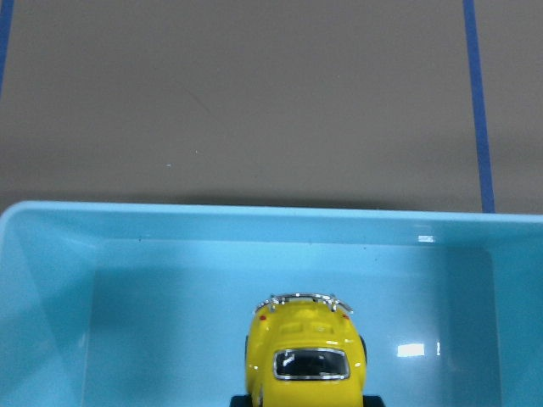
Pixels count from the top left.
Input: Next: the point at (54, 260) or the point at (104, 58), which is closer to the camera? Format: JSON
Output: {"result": "point at (54, 260)"}
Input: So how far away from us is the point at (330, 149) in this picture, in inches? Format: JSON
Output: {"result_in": 12.2}
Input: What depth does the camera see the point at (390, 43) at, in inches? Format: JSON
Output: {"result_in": 12.9}
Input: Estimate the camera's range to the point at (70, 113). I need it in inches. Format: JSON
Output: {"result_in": 12.0}
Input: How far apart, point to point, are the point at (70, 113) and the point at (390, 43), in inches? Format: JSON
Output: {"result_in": 10.4}
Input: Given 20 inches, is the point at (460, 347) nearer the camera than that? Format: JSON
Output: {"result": true}
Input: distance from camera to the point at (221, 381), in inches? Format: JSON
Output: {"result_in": 10.7}
